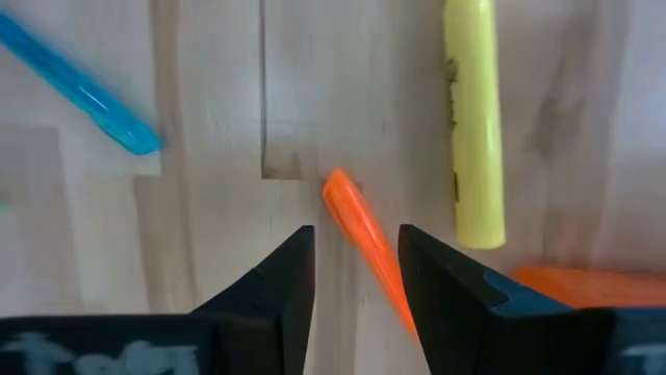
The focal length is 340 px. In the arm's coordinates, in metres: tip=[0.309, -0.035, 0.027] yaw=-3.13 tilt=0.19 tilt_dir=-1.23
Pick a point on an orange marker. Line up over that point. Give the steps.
Orange marker: at (343, 198)
Where the gripper would land: (361, 217)
Gap right in the picture ~ -0.007 m
Gap up in the picture ~ 0.008 m
Picture right, in the arm's axes = (cos(yaw), sin(yaw)) = (cos(-3.13), sin(-3.13)) = (-1.000, -0.012)
Picture up, in the arm's axes = (-sin(yaw), cos(yaw)) = (0.012, -1.000)
Move = gap right * picture right + gap up * picture up = -0.007 * (-1.000, -0.012) + 0.008 * (0.012, -1.000) = (0.007, -0.008) m
New position = tip + move = (0.309, -0.035) + (0.007, -0.008) = (0.316, -0.043) m
Distance to move = sqrt(0.007**2 + (-0.008)**2) = 0.011 m
Lined up before the move (within 0.02 m)? 0.011 < 0.02, so yes
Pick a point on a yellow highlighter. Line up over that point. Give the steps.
Yellow highlighter: at (470, 35)
Where the gripper would land: (361, 217)
Gap right in the picture ~ 0.036 m
Gap up in the picture ~ 0.069 m
Picture right, in the arm's axes = (cos(yaw), sin(yaw)) = (cos(-3.13), sin(-3.13)) = (-1.000, -0.012)
Picture up, in the arm's axes = (-sin(yaw), cos(yaw)) = (0.012, -1.000)
Move = gap right * picture right + gap up * picture up = 0.036 * (-1.000, -0.012) + 0.069 * (0.012, -1.000) = (-0.035, -0.069) m
New position = tip + move = (0.309, -0.035) + (-0.035, -0.069) = (0.274, -0.104) m
Distance to move = sqrt((-0.035)**2 + (-0.069)**2) = 0.077 m
Lined up before the move (within 0.02 m)? 0.077 >= 0.02, so no
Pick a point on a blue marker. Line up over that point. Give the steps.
Blue marker: at (121, 124)
Where the gripper would land: (361, 217)
Gap right in the picture ~ -0.096 m
Gap up in the picture ~ 0.037 m
Picture right, in the arm's axes = (cos(yaw), sin(yaw)) = (cos(-3.13), sin(-3.13)) = (-1.000, -0.012)
Picture up, in the arm's axes = (-sin(yaw), cos(yaw)) = (0.012, -1.000)
Move = gap right * picture right + gap up * picture up = -0.096 * (-1.000, -0.012) + 0.037 * (0.012, -1.000) = (0.096, -0.036) m
New position = tip + move = (0.309, -0.035) + (0.096, -0.036) = (0.405, -0.071) m
Distance to move = sqrt(0.096**2 + (-0.036)**2) = 0.103 m
Lined up before the move (within 0.02 m)? 0.103 >= 0.02, so no
